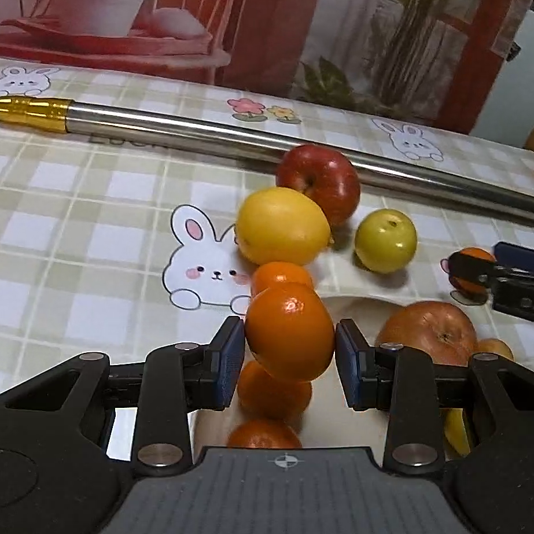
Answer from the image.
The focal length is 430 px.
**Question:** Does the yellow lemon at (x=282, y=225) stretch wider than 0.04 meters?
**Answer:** Yes

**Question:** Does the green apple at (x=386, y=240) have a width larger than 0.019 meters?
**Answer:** Yes

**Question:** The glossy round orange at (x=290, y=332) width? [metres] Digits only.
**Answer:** 0.029

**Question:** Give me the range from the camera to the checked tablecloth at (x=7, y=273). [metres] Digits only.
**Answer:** 0.230

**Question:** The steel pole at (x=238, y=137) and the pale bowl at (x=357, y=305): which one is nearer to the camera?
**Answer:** pale bowl

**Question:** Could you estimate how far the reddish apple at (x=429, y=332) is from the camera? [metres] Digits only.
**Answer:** 0.212

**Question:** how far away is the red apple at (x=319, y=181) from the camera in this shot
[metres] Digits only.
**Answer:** 0.307

